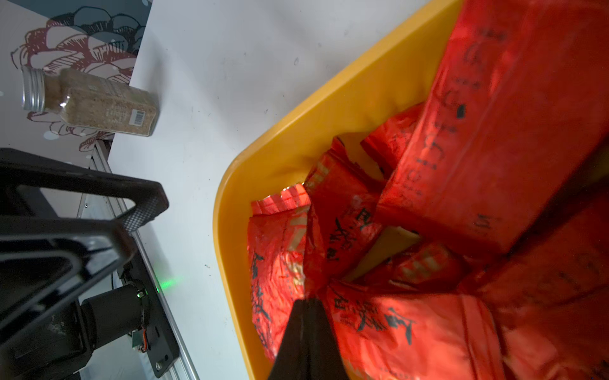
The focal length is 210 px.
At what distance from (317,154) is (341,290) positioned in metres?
0.081

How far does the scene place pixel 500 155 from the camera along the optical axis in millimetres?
76

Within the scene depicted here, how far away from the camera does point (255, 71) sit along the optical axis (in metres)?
0.202

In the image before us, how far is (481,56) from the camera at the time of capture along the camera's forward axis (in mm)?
70

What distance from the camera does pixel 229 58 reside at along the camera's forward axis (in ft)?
0.724

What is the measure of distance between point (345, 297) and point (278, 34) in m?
0.200

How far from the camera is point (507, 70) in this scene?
0.068 meters

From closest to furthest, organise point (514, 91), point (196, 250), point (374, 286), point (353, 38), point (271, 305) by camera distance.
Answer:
point (514, 91) → point (271, 305) → point (374, 286) → point (353, 38) → point (196, 250)

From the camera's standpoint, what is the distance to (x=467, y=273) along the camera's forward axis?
10.8 centimetres

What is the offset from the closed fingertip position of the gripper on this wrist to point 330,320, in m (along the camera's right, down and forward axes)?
(0.015, 0.023, 0.033)

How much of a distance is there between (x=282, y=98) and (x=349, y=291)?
15.0 cm

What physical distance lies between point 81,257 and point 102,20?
43.4 centimetres

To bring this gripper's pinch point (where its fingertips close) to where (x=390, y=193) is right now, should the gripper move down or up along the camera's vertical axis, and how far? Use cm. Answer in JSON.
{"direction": "up", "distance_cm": 4.8}

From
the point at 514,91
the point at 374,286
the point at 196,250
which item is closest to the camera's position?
the point at 514,91

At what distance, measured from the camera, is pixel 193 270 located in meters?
0.273

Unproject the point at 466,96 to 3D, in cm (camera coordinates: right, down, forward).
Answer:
(5.6, -3.0, 7.4)

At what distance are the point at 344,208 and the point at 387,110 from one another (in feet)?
0.188

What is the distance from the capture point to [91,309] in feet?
0.930

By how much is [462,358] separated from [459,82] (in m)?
0.108

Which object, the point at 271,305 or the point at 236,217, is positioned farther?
the point at 236,217

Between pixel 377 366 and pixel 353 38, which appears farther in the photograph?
pixel 353 38

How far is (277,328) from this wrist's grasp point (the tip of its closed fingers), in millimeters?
21

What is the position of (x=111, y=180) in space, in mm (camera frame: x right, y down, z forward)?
(-95, -3, 104)

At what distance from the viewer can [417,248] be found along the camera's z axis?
0.121m

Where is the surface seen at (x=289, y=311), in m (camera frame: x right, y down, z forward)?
(-0.007, 0.053, 0.098)

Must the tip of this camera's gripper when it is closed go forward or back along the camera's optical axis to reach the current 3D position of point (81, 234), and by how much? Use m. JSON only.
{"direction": "back", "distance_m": 0.024}

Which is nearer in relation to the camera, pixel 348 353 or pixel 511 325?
pixel 511 325
